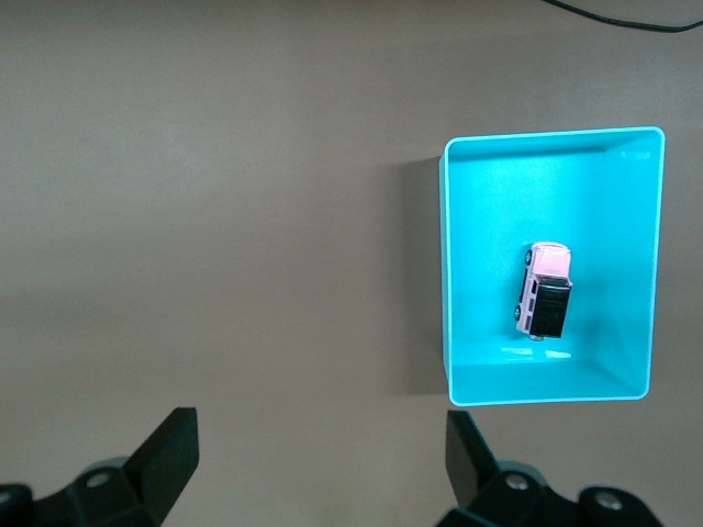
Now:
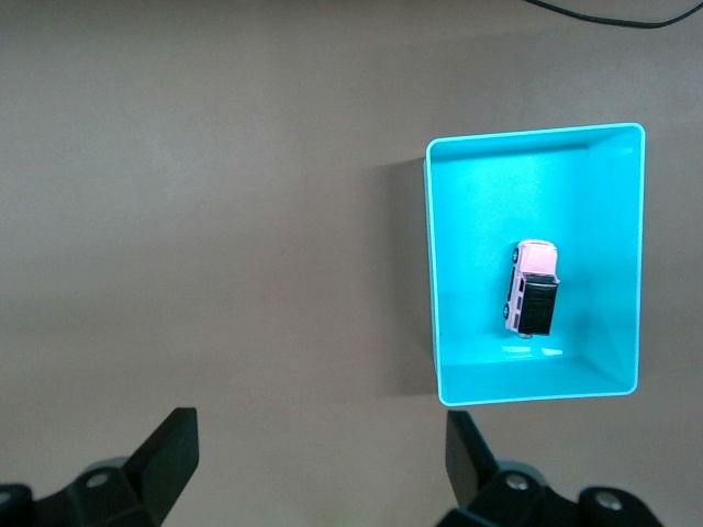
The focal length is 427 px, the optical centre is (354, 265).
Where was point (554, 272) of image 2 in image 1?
[567, 275]
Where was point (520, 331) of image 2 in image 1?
[531, 332]
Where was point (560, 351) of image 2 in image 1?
[570, 355]
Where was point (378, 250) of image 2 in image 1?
[391, 249]
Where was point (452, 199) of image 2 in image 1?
[466, 199]
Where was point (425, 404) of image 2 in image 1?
[434, 404]
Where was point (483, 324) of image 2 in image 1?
[495, 325]
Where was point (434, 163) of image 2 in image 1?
[451, 162]
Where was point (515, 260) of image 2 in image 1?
[528, 262]
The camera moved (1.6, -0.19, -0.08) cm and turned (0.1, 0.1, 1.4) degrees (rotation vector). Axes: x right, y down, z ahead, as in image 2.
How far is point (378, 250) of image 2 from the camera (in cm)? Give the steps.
Same point in image 1: (391, 249)
Lens distortion: small
Without the rotation = (391, 249) rotated by (-0.1, -0.1, -1.4) degrees = (390, 249)
Disparity in x = 390 - 378 = 12 px
Pixels from centre = 390 - 354 = 36 px
Depth = (focal length * move right - pixels from centre * move ahead) / disparity = (427 * 1.6 - 36 * (-0.08)) / 12 = (683.2 - (-2.88)) / 12 = 686.08 / 12 = 57.2 cm
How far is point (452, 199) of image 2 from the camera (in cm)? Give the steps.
Same point in image 1: (466, 199)
Lens distortion: small
Without the rotation = (466, 199) rotated by (-0.1, -0.1, -1.4) degrees = (464, 197)
Disparity in x = 464 - 452 = 12 px
Pixels from centre = 464 - 354 = 110 px
Depth = (focal length * move right - pixels from centre * move ahead) / disparity = (427 * 1.6 - 110 * (-0.08)) / 12 = (683.2 - (-8.8)) / 12 = 692 / 12 = 57.7 cm
